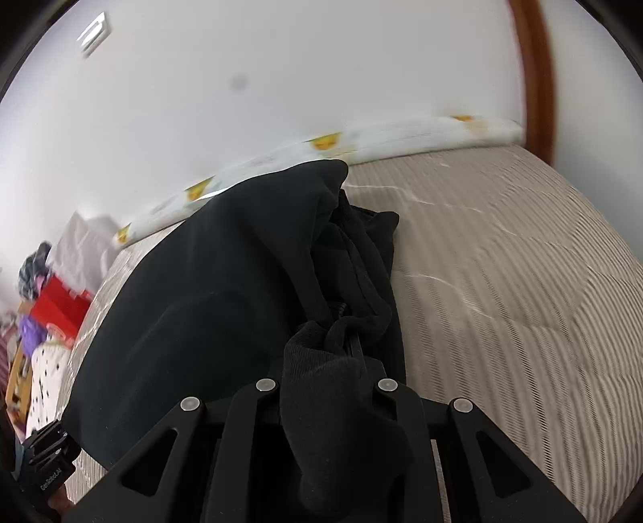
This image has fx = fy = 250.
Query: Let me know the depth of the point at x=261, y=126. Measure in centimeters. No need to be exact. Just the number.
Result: 36
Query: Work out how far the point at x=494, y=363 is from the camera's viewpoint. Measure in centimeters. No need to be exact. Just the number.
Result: 12
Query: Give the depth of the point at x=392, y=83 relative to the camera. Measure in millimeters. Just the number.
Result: 317
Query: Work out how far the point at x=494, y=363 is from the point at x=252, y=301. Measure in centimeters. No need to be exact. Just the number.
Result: 15
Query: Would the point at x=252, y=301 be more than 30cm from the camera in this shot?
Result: No.
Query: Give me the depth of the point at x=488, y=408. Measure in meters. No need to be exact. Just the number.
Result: 0.11
